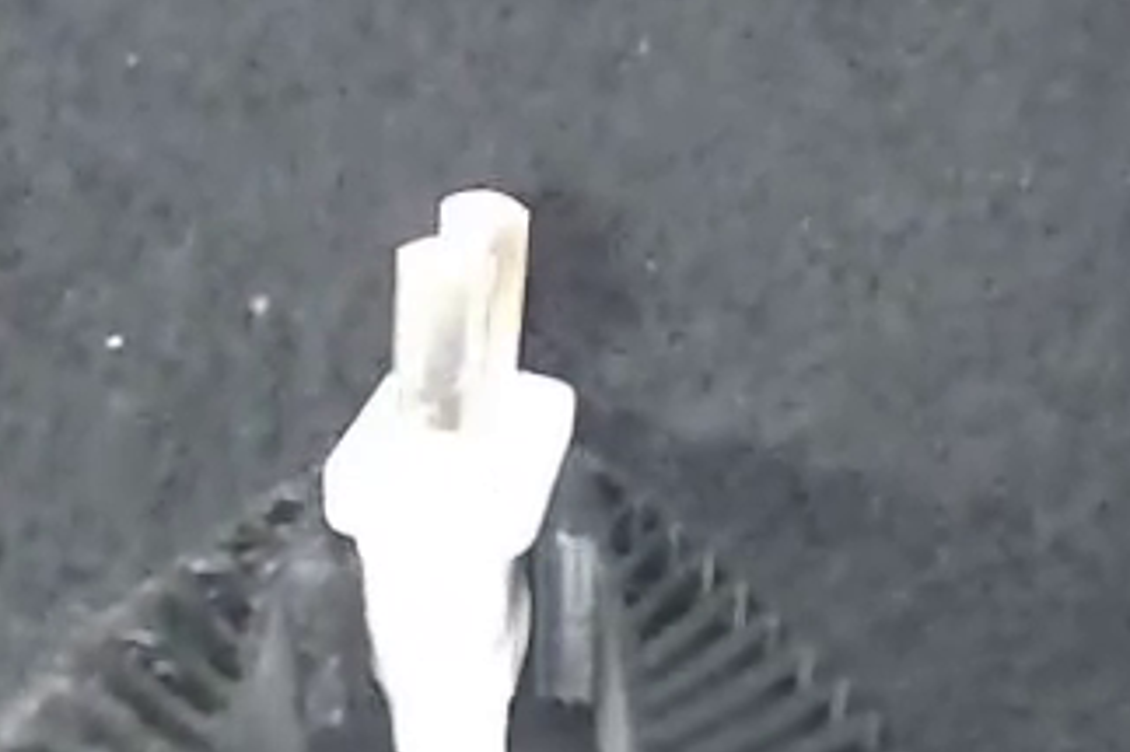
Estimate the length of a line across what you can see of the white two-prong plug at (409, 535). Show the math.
Real span ≈ 1.5 cm
Edge pixels: (325, 522), (526, 555)
Span in pixels = √((526 - 325)² + (555 - 522)²) = 204 px
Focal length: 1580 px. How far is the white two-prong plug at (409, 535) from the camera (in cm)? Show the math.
Depth = focal length · real span / span in pixels = 1580 · 1.5 / 204 = 11.6 cm
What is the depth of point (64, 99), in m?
0.12
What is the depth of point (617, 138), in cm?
11.8
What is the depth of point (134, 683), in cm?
9.9
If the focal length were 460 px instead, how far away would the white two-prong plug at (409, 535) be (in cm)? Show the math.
Depth = focal length · real span / span in pixels = 460 · 1.5 / 204 = 3.4 cm
